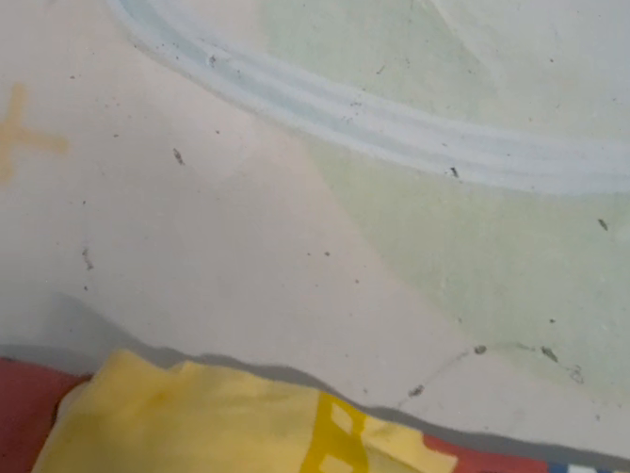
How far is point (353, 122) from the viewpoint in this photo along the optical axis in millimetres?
173

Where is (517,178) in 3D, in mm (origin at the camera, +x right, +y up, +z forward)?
(55, 16, 195)

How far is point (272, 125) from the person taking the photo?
0.525ft

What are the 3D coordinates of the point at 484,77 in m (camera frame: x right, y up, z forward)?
(0.049, 0.046, 0.203)

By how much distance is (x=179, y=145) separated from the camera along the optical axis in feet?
0.476

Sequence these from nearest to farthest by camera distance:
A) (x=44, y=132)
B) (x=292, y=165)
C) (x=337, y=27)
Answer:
(x=44, y=132) < (x=292, y=165) < (x=337, y=27)

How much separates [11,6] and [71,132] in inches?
1.32

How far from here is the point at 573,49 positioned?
0.229m

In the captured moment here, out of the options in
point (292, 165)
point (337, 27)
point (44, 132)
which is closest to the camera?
point (44, 132)

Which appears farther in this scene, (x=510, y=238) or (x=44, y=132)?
(x=510, y=238)

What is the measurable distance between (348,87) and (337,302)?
0.058m

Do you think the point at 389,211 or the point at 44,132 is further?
the point at 389,211

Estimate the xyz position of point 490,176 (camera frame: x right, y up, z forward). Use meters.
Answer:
(0.046, 0.016, 0.190)

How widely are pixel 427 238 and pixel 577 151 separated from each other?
6.9 centimetres

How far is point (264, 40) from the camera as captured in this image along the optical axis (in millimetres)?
168

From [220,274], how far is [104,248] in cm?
2.7

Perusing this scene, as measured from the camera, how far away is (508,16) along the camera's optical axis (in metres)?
0.220

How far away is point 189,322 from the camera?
5.25 inches

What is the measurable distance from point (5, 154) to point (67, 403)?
5.1 centimetres

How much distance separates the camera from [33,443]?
0.345 feet

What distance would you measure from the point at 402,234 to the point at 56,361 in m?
0.091

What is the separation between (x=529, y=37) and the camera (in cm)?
22.0

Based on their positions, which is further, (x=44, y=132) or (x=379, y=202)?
(x=379, y=202)
